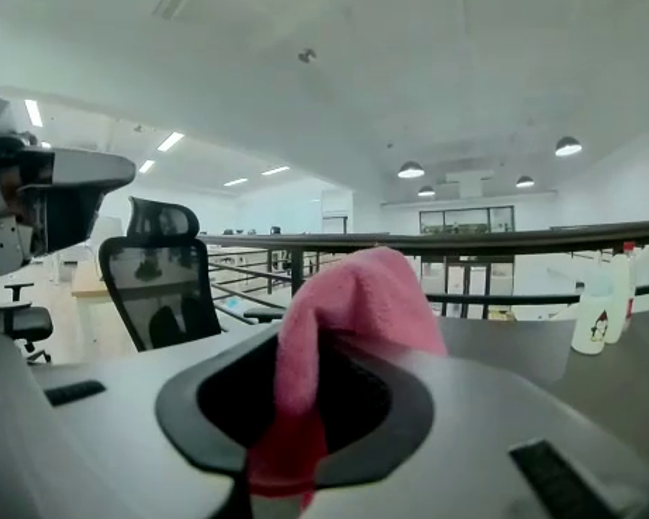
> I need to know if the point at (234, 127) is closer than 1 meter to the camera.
No
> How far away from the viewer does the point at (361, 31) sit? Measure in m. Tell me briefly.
Approximately 1.67 meters.
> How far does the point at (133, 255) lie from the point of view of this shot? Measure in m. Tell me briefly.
About 0.53 meters.
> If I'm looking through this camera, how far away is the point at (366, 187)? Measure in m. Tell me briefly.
Looks like 5.36 meters.
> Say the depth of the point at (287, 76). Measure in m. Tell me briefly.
Maybe 2.42 meters.
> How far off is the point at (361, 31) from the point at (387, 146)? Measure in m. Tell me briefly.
About 3.02 meters apart.
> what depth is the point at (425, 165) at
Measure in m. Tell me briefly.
Its depth is about 5.45 meters.
